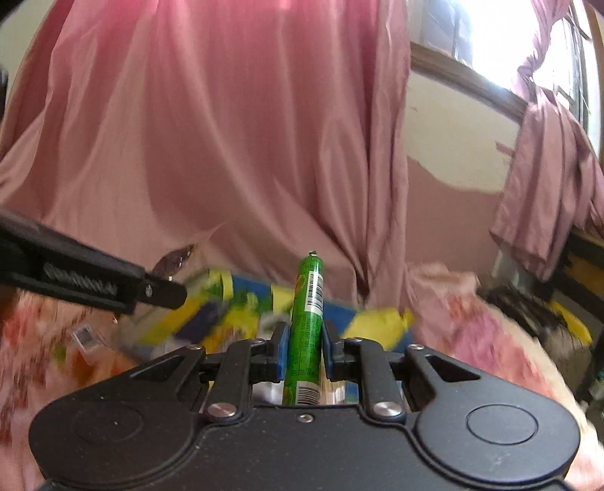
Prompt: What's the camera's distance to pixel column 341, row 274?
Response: 48.0 cm

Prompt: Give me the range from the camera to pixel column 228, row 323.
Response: 38.3 cm

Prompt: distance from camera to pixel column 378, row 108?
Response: 40.4 cm

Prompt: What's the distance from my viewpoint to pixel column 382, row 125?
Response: 41.6 cm

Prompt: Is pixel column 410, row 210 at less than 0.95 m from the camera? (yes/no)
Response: Yes

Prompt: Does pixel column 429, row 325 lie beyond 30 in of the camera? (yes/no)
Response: No

